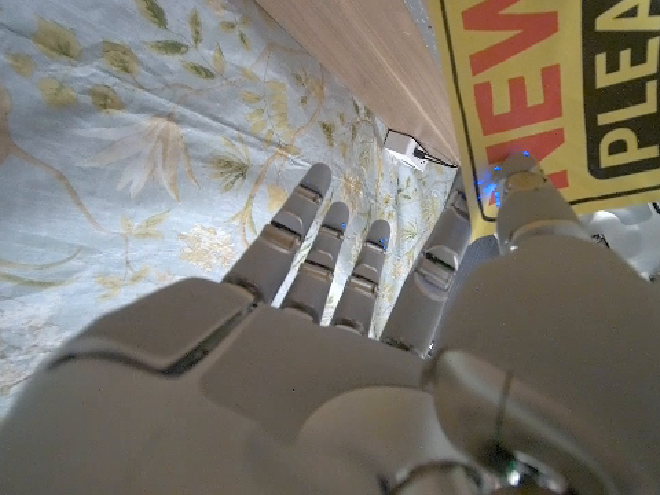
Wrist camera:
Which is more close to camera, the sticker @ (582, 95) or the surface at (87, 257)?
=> sticker @ (582, 95)
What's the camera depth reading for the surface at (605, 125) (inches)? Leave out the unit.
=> 4.4
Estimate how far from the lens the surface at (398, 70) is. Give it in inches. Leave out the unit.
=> 17.5
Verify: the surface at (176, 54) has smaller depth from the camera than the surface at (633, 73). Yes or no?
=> no
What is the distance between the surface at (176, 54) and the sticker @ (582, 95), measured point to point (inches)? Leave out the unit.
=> 16.9
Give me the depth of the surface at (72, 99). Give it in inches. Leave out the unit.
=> 14.0
